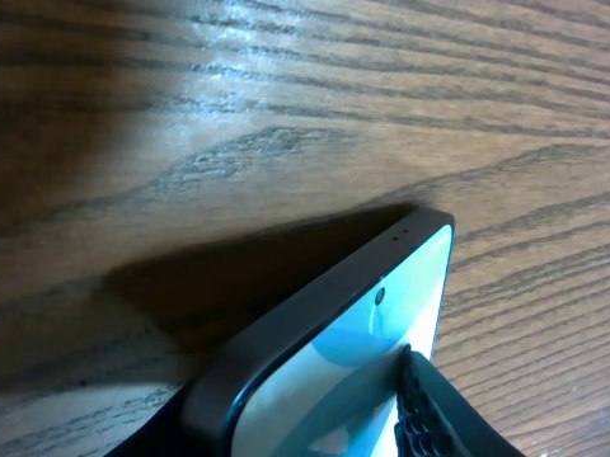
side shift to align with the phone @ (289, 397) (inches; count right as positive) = -0.1
